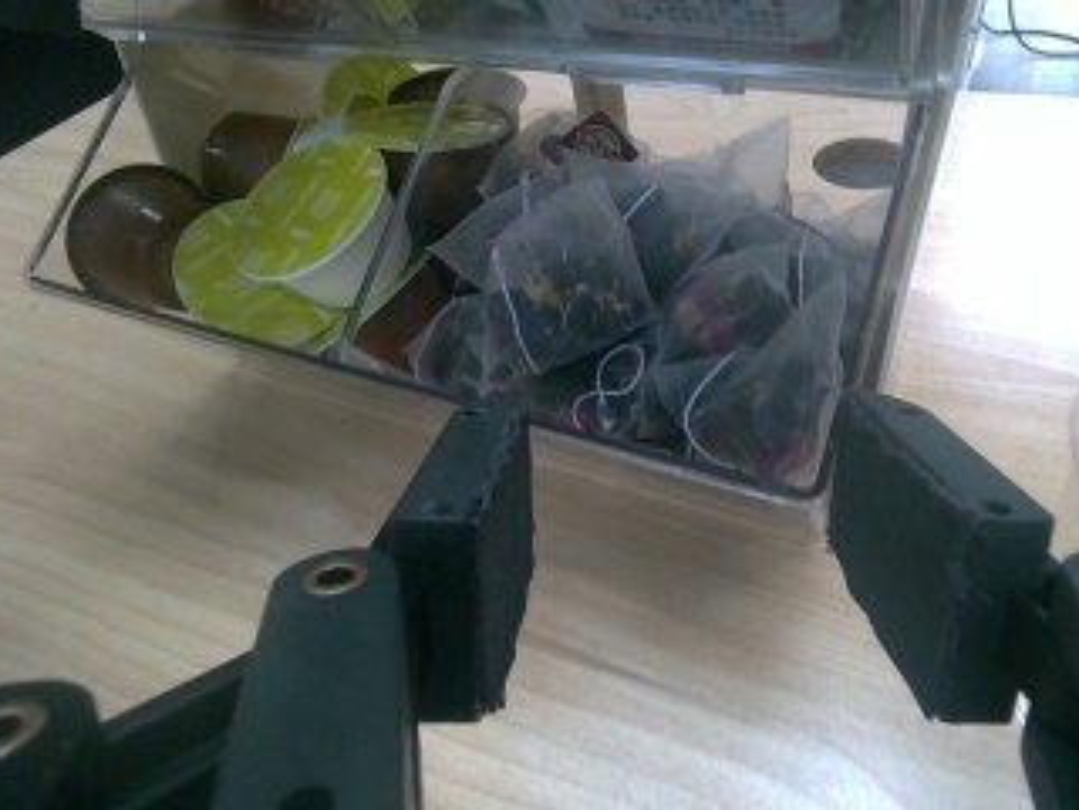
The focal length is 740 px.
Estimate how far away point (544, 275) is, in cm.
19.6
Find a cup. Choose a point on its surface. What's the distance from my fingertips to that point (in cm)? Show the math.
Where the fingertips would meet: pixel (680, 446), depth ≈ 11.2 cm
Cup: pixel (133, 210), depth ≈ 24.1 cm
Forward = object depth - fingertip depth = 24.1 - 11.2 = 12.9 cm
Right of the fingertips ≈ -17.1 cm
Down from the fingertips ≈ -7.0 cm
Distance = √(forward² + right² + down²) = √(12.9² + (-17.1)² + (-7.0)²) = 22.5 cm
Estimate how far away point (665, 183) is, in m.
0.210
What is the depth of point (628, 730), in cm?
19.5
